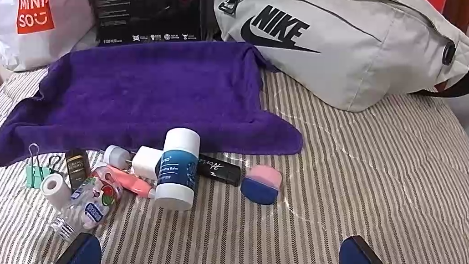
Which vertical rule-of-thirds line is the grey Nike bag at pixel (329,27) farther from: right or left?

Left.

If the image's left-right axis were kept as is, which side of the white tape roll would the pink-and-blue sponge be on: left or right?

Right.

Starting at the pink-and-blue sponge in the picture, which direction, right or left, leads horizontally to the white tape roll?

Left.

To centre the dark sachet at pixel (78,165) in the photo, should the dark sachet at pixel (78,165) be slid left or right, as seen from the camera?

Right.

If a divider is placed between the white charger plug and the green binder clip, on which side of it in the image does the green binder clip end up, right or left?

Left.

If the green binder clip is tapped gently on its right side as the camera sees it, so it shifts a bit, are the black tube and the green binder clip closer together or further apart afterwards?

Further apart.

